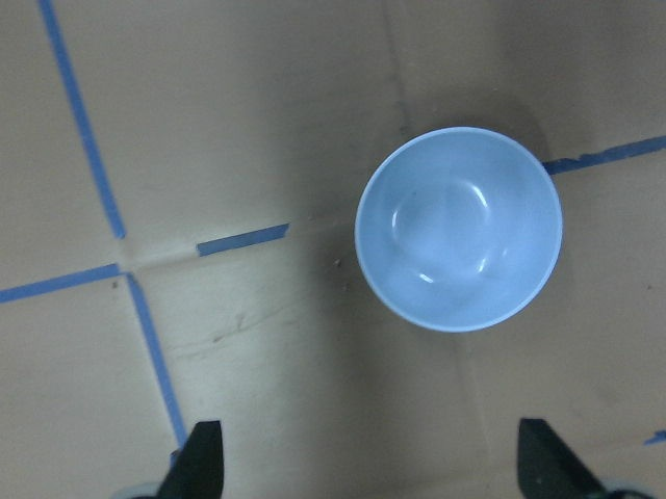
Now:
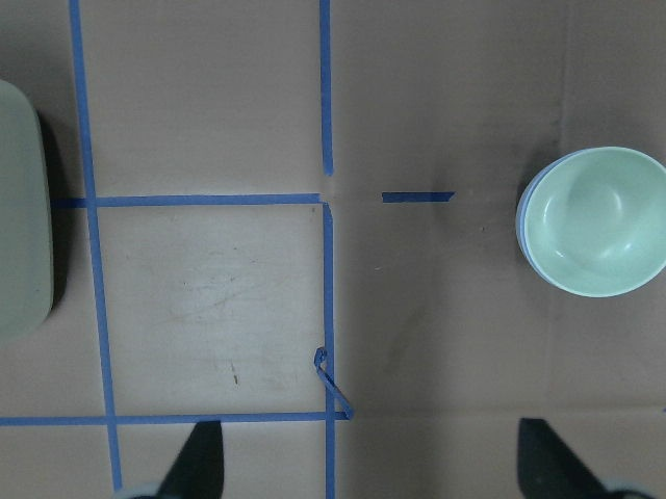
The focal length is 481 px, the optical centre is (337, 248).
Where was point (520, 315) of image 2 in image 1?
[418, 361]
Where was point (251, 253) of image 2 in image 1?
[53, 354]
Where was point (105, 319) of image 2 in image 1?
out of view
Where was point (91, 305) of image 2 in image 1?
out of view
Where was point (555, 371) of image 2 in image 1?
[482, 422]
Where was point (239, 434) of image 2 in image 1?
out of view
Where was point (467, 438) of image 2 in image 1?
out of view
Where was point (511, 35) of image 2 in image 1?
[307, 3]
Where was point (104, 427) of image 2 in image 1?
out of view
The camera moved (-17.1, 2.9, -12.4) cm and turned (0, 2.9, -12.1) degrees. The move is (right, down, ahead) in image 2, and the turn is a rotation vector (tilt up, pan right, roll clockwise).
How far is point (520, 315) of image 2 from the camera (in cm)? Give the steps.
Same point in image 1: (418, 361)
Lens distortion: small
Corrected for the turn = (418, 361) rotated by (0, -2.9, 12.1) degrees = (368, 372)
Shift in x = 368 - 520 = -152 px
Pixels from centre = 368 - 337 = 31 px
Depth = (focal length * move right - pixels from centre * move ahead) / shift = (481 * (-17.1) - 31 * (-12.4)) / (-152) = (-8225.1 - (-384.4)) / (-152) = -7840.7 / (-152) = 51.6 cm
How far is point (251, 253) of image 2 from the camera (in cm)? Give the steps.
Same point in image 1: (53, 354)
Lens distortion: small
Corrected for the turn = (53, 354) rotated by (0, -2.9, 12.1) degrees = (3, 291)
Shift in x = 3 - 251 = -248 px
Pixels from centre = 3 - 337 = -334 px
Depth = (focal length * move right - pixels from centre * move ahead) / shift = (481 * (-17.1) - (-334) * (-12.4)) / (-248) = (-8225.1 - 4141.6) / (-248) = -12366.7 / (-248) = 49.9 cm
